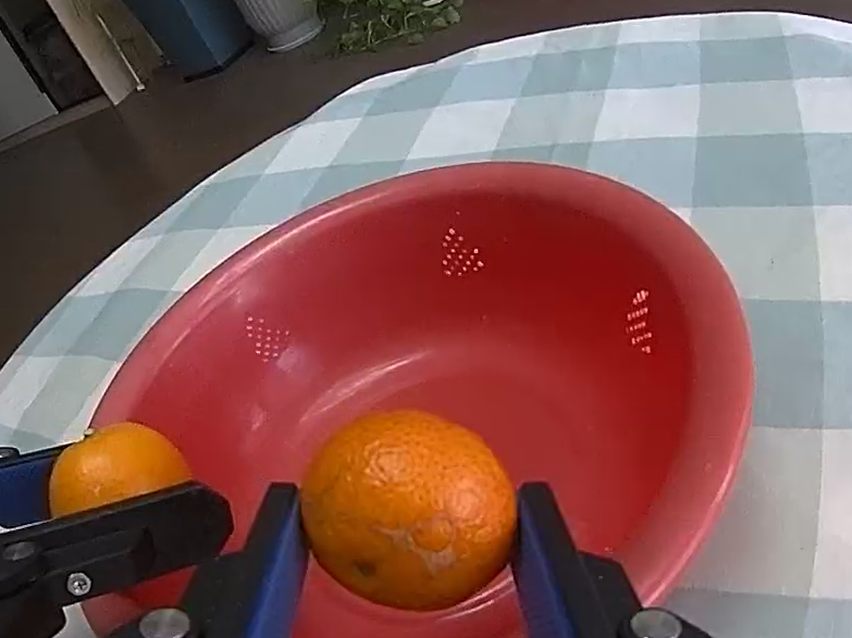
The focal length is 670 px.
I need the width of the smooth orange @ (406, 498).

0.037 metres

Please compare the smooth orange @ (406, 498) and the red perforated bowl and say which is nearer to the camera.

the smooth orange

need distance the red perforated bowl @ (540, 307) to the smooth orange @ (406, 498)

0.139 metres

